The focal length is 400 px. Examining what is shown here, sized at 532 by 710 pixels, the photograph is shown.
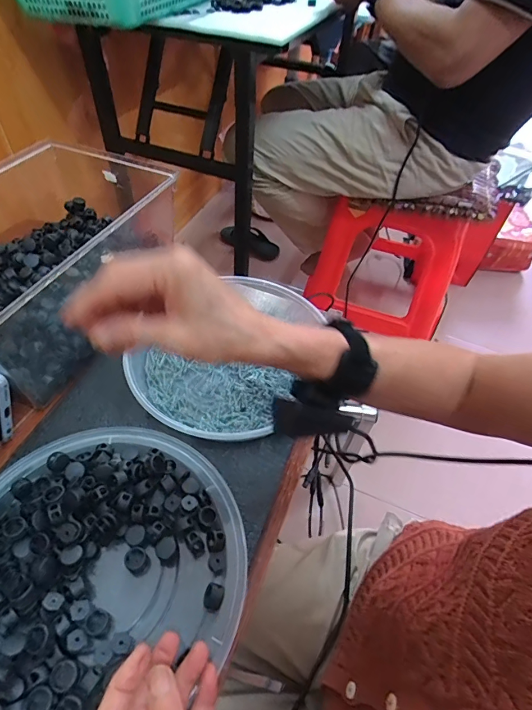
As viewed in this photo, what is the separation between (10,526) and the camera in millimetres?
325

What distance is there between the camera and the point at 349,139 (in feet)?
2.711

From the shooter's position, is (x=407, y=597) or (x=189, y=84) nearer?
(x=407, y=597)

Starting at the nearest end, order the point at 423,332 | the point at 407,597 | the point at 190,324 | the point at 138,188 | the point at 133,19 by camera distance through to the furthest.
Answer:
the point at 190,324, the point at 407,597, the point at 133,19, the point at 138,188, the point at 423,332

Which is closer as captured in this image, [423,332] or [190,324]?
[190,324]

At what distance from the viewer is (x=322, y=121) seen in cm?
82.2

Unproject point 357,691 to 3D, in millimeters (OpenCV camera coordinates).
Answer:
(74, 274, 341)

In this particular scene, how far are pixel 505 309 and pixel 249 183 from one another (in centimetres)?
121.3

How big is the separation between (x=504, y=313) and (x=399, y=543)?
145.7 cm

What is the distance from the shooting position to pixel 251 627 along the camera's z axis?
0.423 metres

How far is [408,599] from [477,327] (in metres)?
1.502

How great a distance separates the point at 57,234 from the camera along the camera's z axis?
516 mm

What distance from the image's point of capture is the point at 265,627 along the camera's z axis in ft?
1.392

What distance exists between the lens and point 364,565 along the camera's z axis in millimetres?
445

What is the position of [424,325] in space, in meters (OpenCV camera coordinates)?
(0.440, -0.084, 1.133)

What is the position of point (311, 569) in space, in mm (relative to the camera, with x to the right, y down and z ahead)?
(49, 233, 449)

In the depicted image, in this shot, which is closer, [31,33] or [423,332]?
[31,33]

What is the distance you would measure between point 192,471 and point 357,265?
100.5 cm

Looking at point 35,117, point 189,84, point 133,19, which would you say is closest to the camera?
point 133,19

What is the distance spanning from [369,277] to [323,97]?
0.713 m

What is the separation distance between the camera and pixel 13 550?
1.046ft

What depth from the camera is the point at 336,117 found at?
0.835 meters

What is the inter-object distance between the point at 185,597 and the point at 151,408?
0.159 metres
